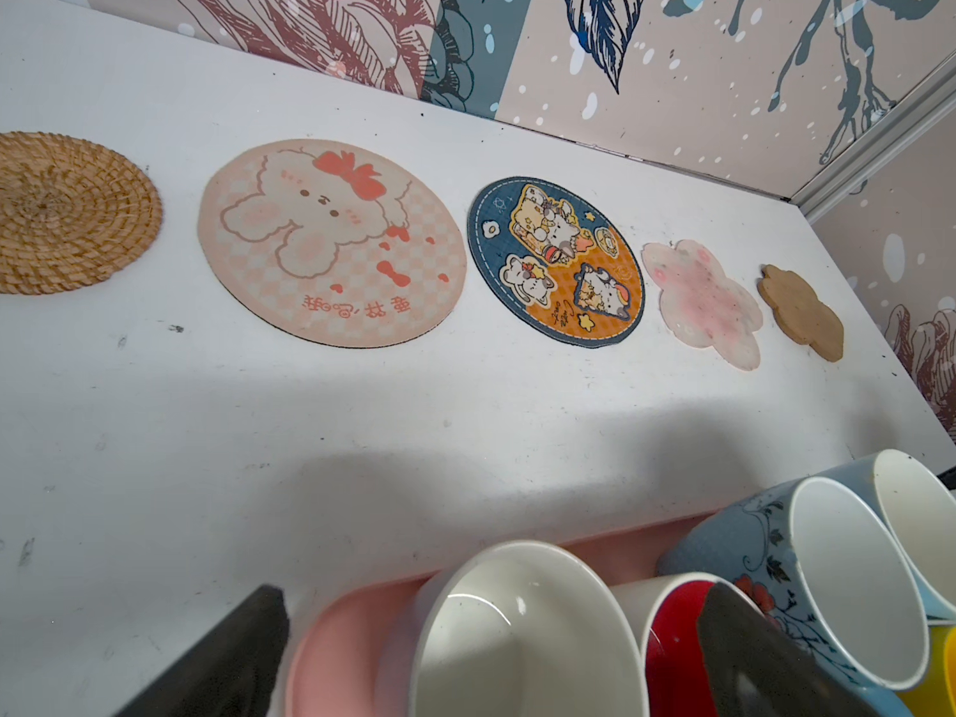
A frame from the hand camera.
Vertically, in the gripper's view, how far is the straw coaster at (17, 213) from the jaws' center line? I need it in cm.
4.9 cm up
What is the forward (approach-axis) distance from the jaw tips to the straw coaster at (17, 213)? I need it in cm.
about 17.3 cm
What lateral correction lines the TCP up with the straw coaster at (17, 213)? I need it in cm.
25.0 cm to the left
